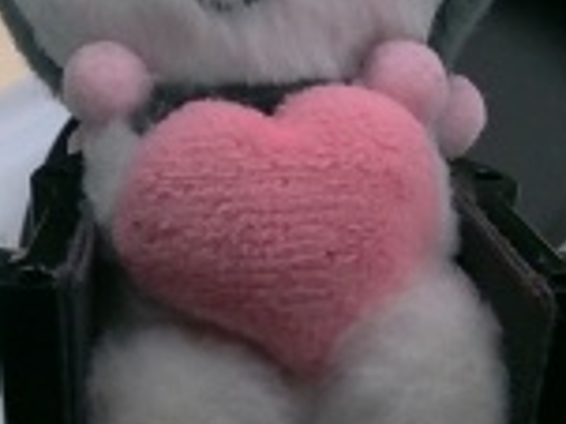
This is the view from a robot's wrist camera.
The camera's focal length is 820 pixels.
<question>Can you tell how far the point at (174, 335) is from the camera, in cm? Digits only.</question>
<answer>8</answer>
<question>Can you tell how far the point at (211, 380) is from the camera, in cm? Digits only.</question>
<answer>8</answer>
<question>Can you tell how far the point at (515, 163) is from the camera, in cm? Digits only.</question>
<answer>35</answer>
<question>Can you tell how far the point at (346, 54) is from the camera, in cm? Digits only.</question>
<answer>9</answer>
<question>Can you tell how far the point at (354, 365) is from the camera, in cm? Digits only.</question>
<answer>8</answer>
<question>Can you tell how far the point at (5, 268) is from the camera, in cm? Digits only.</question>
<answer>8</answer>
<question>Tell me the distance between the camera and the point at (545, 227). [cm] Digits only.</question>
<answer>33</answer>
